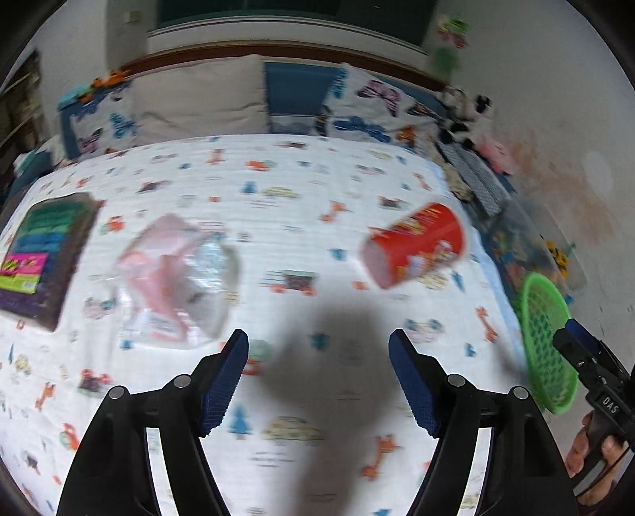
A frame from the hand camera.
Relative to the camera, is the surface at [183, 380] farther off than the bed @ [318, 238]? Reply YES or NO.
NO
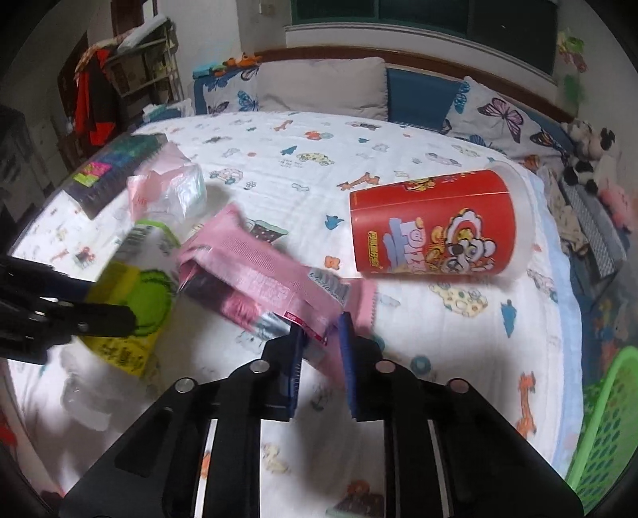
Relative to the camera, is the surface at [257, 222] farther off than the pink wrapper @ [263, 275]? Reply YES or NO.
YES
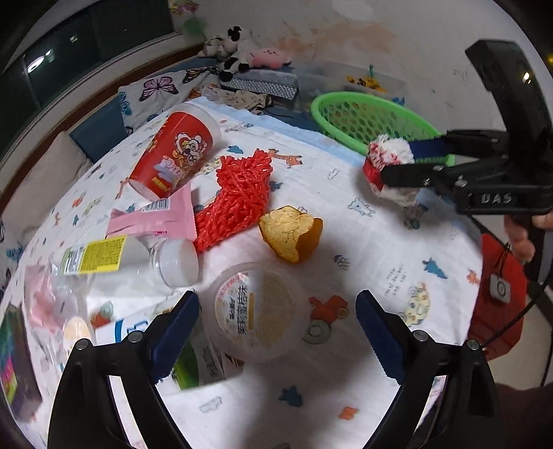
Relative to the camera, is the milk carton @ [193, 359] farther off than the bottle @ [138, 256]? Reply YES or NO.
NO
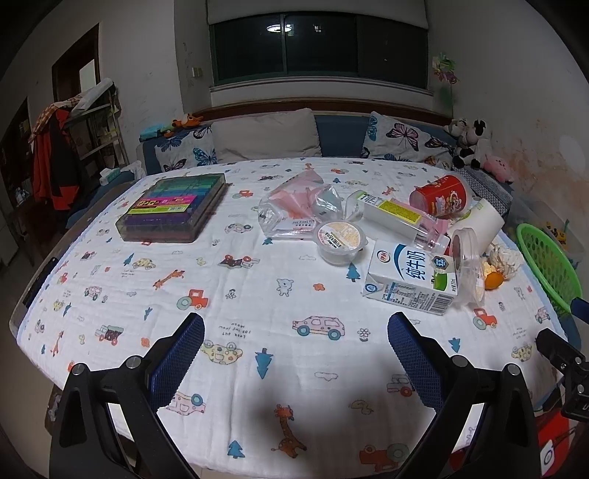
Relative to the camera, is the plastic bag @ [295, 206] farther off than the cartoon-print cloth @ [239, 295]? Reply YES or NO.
YES
